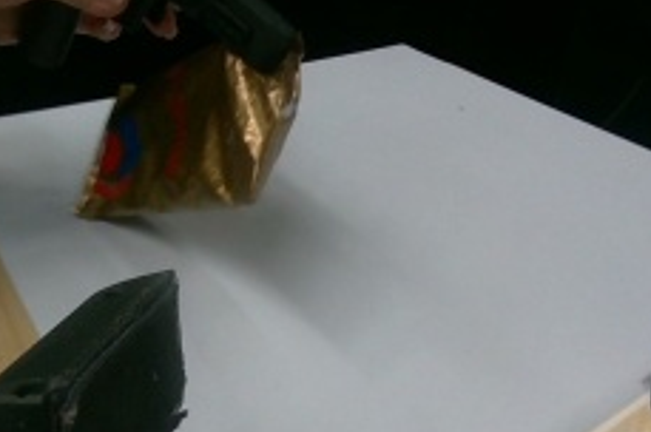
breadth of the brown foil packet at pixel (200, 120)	8.2 centimeters
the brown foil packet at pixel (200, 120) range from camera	34.1 centimeters
